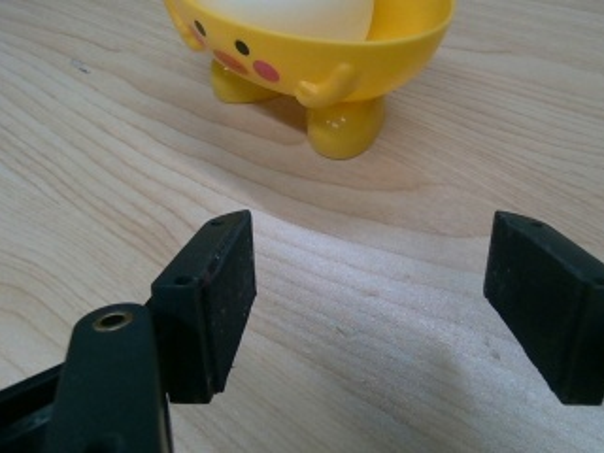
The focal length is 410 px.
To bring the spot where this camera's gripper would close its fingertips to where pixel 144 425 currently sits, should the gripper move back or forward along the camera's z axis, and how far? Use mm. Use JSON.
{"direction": "back", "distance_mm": 62}

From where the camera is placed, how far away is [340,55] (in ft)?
0.401

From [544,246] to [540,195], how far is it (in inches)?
3.26

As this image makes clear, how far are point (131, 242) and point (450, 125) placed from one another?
0.451ft

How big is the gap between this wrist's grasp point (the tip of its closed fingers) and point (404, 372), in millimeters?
40

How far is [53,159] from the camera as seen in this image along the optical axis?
18.9 cm

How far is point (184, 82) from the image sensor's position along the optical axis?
0.210 m

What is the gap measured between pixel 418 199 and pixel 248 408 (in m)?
0.093

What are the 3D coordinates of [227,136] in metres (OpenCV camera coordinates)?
(-0.032, -0.040, 0.184)

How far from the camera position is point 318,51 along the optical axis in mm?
122

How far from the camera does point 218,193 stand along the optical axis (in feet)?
0.546

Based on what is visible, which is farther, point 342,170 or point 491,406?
point 342,170

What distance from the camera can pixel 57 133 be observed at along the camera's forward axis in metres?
0.199

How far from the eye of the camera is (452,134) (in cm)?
17.0

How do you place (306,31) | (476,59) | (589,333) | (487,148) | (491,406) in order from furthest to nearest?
(476,59) → (487,148) → (306,31) → (491,406) → (589,333)

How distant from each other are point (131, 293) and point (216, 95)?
0.100 meters

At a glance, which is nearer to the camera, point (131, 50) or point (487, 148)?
point (487, 148)

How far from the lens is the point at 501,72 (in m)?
0.189

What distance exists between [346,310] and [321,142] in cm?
6.9

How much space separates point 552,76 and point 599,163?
0.181ft

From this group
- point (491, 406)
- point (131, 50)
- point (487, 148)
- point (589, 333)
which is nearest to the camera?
point (589, 333)

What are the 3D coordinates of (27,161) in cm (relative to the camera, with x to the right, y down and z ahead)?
(-12.0, -2.9, 19.0)

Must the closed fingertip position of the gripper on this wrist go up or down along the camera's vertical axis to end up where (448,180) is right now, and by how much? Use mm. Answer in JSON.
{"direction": "up", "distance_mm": 25}

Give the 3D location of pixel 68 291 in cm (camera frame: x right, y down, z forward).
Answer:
(-8.1, 2.3, 15.0)

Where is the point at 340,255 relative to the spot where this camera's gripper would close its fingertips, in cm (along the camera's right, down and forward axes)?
(-0.5, 0.4, 3.3)

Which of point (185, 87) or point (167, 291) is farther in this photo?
point (185, 87)

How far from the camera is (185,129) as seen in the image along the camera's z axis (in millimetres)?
190
